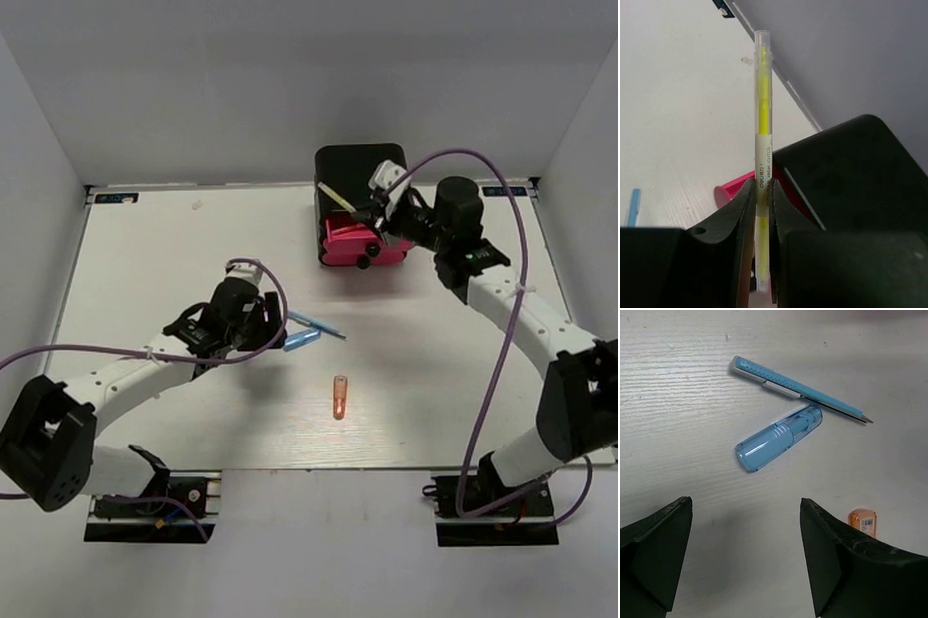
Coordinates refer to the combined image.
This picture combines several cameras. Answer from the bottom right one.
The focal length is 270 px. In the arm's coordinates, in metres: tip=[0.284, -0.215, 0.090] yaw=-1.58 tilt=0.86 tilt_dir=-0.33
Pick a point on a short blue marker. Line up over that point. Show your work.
Short blue marker: at (778, 438)
Going straight down, the gripper lands at: (716, 486)
Error right in the picture ~ 0.050 m
Error up in the picture ~ 0.040 m
Picture right, in the arm's axes = (cos(yaw), sin(yaw)) = (cos(-1.58), sin(-1.58)) = (-0.009, -1.000)
Picture up, in the arm's axes = (-sin(yaw), cos(yaw)) = (1.000, -0.009)
Move = error right * picture right + error up * picture up = 0.050 * (-0.009, -1.000) + 0.040 * (1.000, -0.009) = (0.040, -0.050) m
Goal = tip + move = (0.284, -0.215) + (0.040, -0.050) = (0.324, -0.265) m
Distance to move = sqrt(0.040**2 + (-0.050)**2) = 0.064 m
Lined up to begin with (within 0.02 m)? 0.064 >= 0.02, so no
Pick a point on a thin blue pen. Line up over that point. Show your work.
Thin blue pen: at (799, 389)
Going straight down, the gripper lands at: (716, 486)
Error right in the picture ~ 0.066 m
Error up in the picture ~ 0.081 m
Picture right, in the arm's axes = (cos(yaw), sin(yaw)) = (cos(-1.58), sin(-1.58)) = (-0.009, -1.000)
Picture up, in the arm's axes = (-sin(yaw), cos(yaw)) = (1.000, -0.009)
Move = error right * picture right + error up * picture up = 0.066 * (-0.009, -1.000) + 0.081 * (1.000, -0.009) = (0.080, -0.067) m
Goal = tip + move = (0.284, -0.215) + (0.080, -0.067) = (0.364, -0.282) m
Distance to move = sqrt(0.080**2 + (-0.067)**2) = 0.104 m
Lined up to begin with (within 0.02 m)? 0.104 >= 0.02, so no
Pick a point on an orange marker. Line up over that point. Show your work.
Orange marker: at (863, 519)
Going straight down, the gripper lands at: (716, 486)
Error right in the picture ~ 0.142 m
Error up in the picture ~ -0.038 m
Picture right, in the arm's axes = (cos(yaw), sin(yaw)) = (cos(-1.58), sin(-1.58)) = (-0.009, -1.000)
Picture up, in the arm's axes = (-sin(yaw), cos(yaw)) = (1.000, -0.009)
Move = error right * picture right + error up * picture up = 0.142 * (-0.009, -1.000) + (-0.038) * (1.000, -0.009) = (-0.039, -0.142) m
Goal = tip + move = (0.284, -0.215) + (-0.039, -0.142) = (0.245, -0.357) m
Distance to move = sqrt((-0.039)**2 + (-0.142)**2) = 0.147 m
Lined up to begin with (within 0.02 m)? 0.147 >= 0.02, so no
